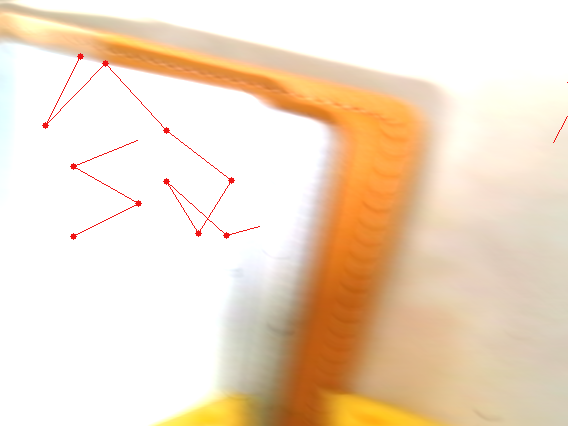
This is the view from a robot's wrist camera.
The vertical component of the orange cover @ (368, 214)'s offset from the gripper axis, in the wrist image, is four centimetres up.
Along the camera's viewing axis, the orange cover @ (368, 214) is eight centimetres out.
